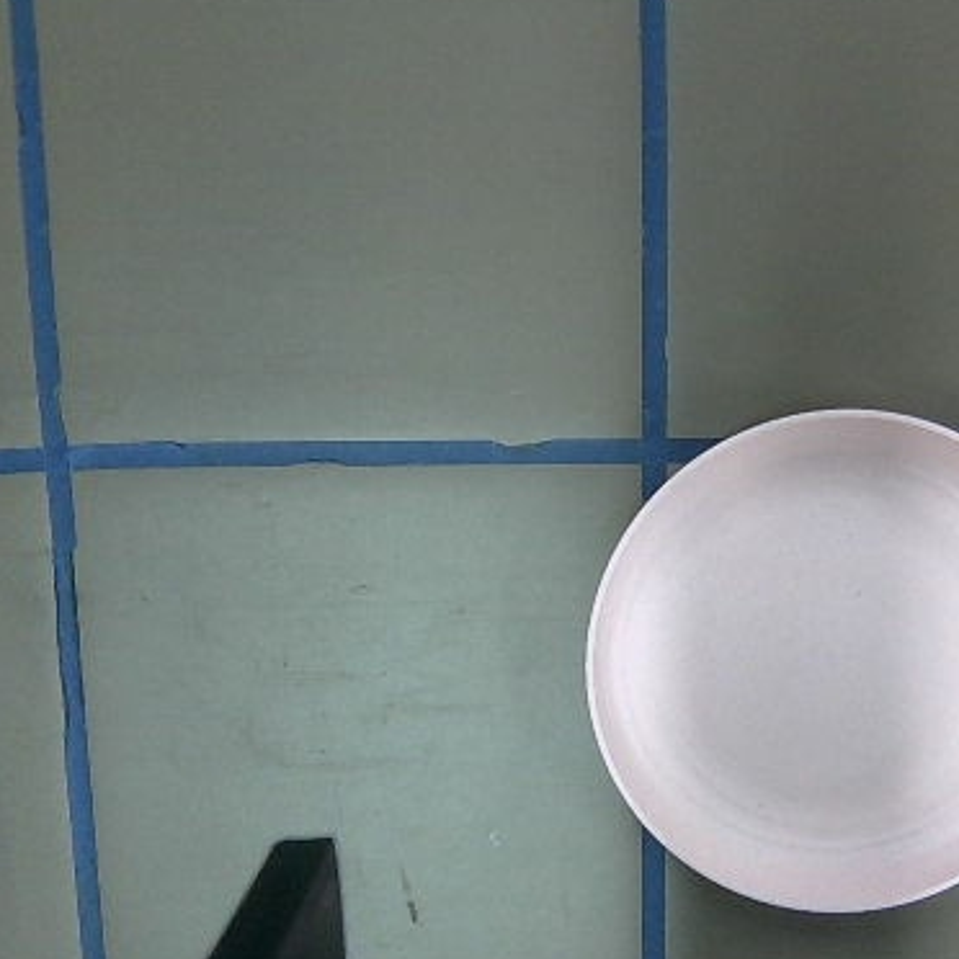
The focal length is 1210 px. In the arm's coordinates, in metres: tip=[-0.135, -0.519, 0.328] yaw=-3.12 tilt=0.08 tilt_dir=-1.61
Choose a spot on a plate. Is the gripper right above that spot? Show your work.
Plate: at (846, 638)
Where the gripper would land: (658, 575)
Error right in the picture ≈ 0.074 m
Error up in the picture ≈ -0.028 m
Picture right, in the arm's axes = (cos(yaw), sin(yaw)) = (cos(-3.12), sin(-3.12)) = (-1.000, -0.022)
Picture up, in the arm's axes = (-sin(yaw), cos(yaw)) = (0.022, -1.000)
Move = error right · picture right + error up · picture up = 0.074 · (-1.000, -0.022) + (-0.028) · (0.022, -1.000) = (-0.075, 0.026) m
New position = tip + move = (-0.135, -0.519) + (-0.075, 0.026) = (-0.210, -0.493) m
Distance to move = √((-0.075)² + 0.026²) = 0.079 m
Lined up (within 0.02 m)? 0.079 ≥ 0.02, so no
